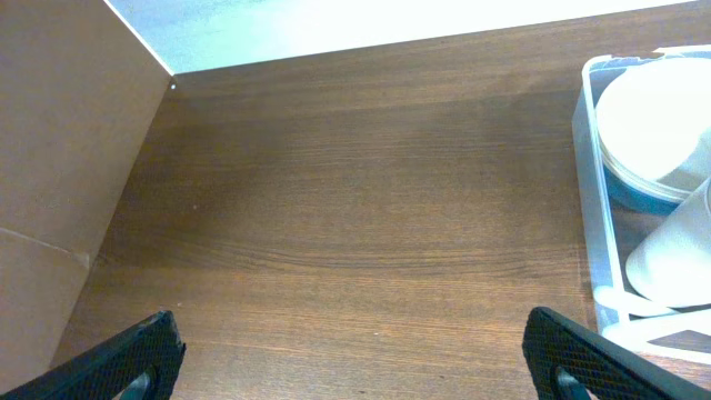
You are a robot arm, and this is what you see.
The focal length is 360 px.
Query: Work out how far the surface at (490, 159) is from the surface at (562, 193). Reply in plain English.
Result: Roughly 3.9 in in a straight line.
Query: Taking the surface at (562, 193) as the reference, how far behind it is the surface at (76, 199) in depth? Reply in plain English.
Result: Around 4.5 in deeper.
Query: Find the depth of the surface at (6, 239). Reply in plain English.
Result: 18.6 in from the camera.
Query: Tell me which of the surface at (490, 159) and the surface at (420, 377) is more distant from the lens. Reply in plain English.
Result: My answer is the surface at (490, 159).
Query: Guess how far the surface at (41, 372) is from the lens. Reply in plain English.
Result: I'd estimate 20.2 in.
